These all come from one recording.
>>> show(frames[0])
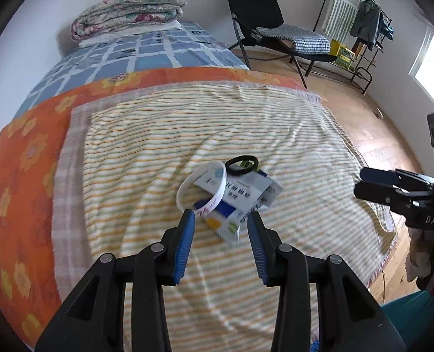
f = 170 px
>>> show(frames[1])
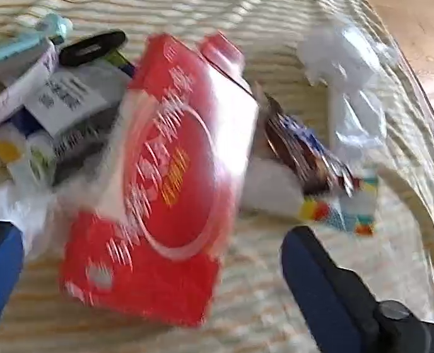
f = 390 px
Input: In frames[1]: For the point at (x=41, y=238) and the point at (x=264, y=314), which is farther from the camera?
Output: The point at (x=264, y=314).
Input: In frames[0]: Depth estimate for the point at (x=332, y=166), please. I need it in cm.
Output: 28.6 cm.
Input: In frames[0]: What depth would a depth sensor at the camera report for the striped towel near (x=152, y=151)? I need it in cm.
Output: 23.0 cm.
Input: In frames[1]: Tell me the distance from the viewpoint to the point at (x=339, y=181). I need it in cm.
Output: 26.1 cm.
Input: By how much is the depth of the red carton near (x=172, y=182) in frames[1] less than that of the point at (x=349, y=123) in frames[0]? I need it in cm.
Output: 86.5 cm.
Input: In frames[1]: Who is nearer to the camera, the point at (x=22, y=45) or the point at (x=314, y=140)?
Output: The point at (x=22, y=45).
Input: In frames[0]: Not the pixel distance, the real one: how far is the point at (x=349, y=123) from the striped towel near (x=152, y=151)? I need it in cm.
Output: 147.1 cm.
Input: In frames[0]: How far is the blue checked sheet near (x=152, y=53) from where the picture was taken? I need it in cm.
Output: 51.7 cm.
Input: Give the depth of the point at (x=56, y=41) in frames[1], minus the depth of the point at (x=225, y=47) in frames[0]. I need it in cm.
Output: -40.7 cm.
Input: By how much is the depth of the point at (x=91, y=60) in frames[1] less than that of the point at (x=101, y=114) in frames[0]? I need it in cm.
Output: 4.0 cm.
